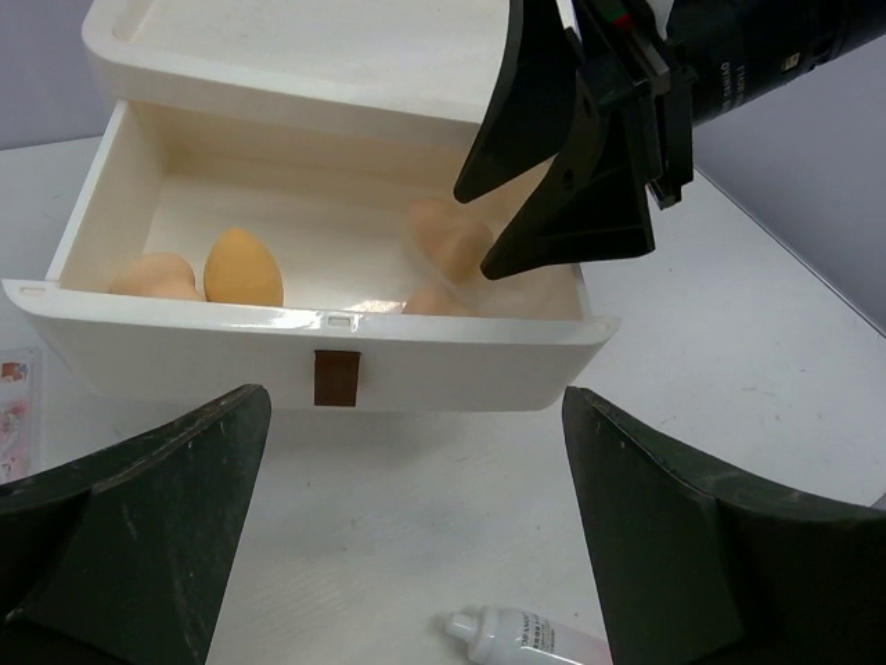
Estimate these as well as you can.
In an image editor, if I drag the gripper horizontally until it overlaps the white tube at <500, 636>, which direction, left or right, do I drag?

Right

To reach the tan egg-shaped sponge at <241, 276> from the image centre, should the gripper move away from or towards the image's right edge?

Away from

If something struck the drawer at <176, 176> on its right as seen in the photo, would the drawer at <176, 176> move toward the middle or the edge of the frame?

The edge

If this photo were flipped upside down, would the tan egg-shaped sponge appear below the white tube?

Yes

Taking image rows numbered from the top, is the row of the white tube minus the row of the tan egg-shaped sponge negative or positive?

Positive

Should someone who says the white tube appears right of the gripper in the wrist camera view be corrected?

No

